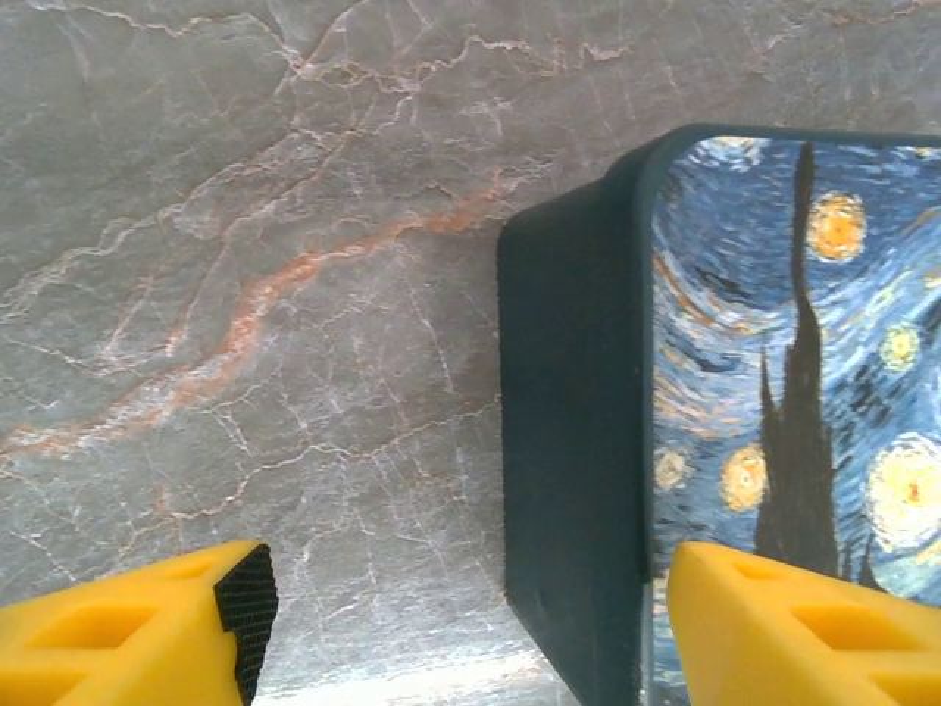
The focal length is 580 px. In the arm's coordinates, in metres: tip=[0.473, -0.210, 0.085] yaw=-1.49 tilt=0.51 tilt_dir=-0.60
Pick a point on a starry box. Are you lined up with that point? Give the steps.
Starry box: at (721, 312)
Spot straight below the gripper: (390, 467)
Gap right in the image ≈ 0.041 m
Gap up in the image ≈ 0.040 m
Image right, in the arm's axes = (cos(yaw), sin(yaw)) = (cos(-1.49), sin(-1.49)) = (0.081, -0.997)
Image up, in the arm's axes = (-sin(yaw), cos(yaw)) = (0.997, 0.081)
Move = gap right × image right + gap up × image up = 0.041 × (0.081, -0.997) + 0.040 × (0.997, 0.081) = (0.043, -0.038) m
Target = tip + move = (0.473, -0.210) + (0.043, -0.038) = (0.516, -0.248) m
Length of the move = √(0.043² + (-0.038)²) = 0.057 m
Lined up (within 0.02 m)? 0.057 ≥ 0.02, so no
